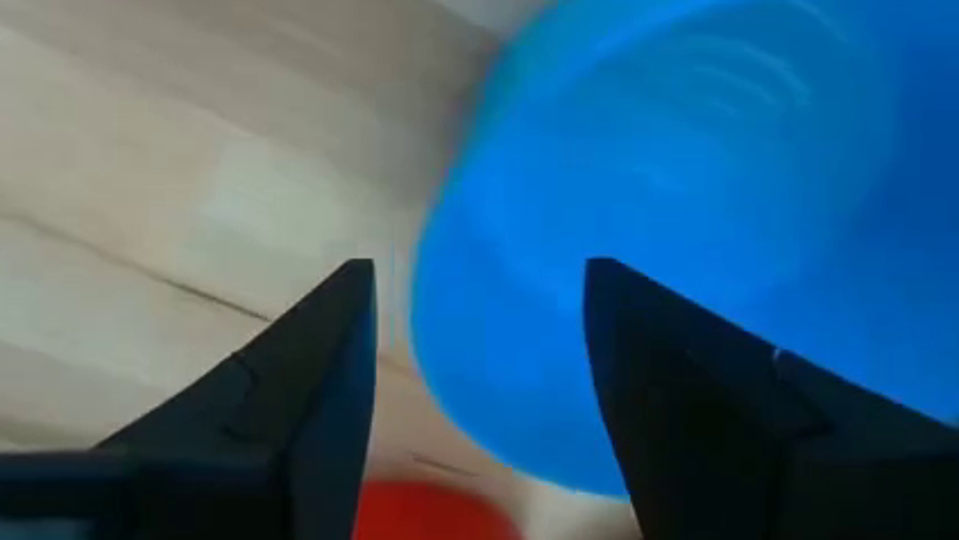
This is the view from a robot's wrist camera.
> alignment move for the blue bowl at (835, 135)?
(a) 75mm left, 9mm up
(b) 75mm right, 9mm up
b
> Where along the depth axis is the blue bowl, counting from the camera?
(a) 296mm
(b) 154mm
b
